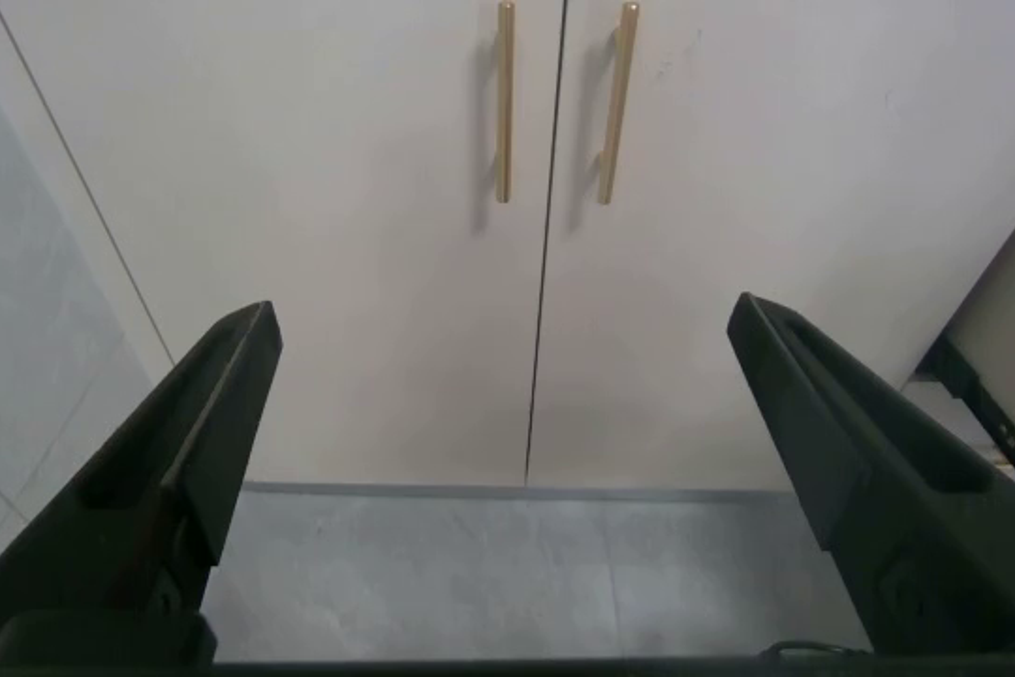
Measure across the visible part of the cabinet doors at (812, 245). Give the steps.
Real size ~ 36.6 cm
Edges: (549, 245), (999, 245)
Size in pixels = 999 - 549 = 450 px
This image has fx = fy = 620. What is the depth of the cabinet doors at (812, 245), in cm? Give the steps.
Distance = focal length * real size / size in pixels = 620 * 36.6 / 450 = 50.4 cm
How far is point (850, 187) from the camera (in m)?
0.455
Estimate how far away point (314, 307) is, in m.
0.541
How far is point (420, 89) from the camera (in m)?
0.407
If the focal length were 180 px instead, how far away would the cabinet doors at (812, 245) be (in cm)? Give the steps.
Distance = focal length * real size / size in pixels = 180 * 36.6 / 450 = 14.6 cm
